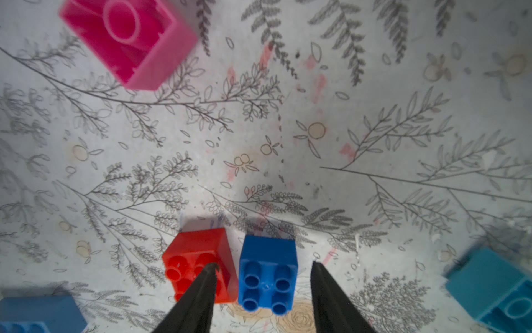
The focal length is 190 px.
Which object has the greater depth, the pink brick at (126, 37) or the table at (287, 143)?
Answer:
Farther: the table
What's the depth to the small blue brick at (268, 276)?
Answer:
That's 10.1 centimetres.
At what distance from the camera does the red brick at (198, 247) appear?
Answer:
Approximately 10.3 centimetres.
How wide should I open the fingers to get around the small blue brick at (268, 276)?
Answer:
My estimate is 3.1 centimetres.
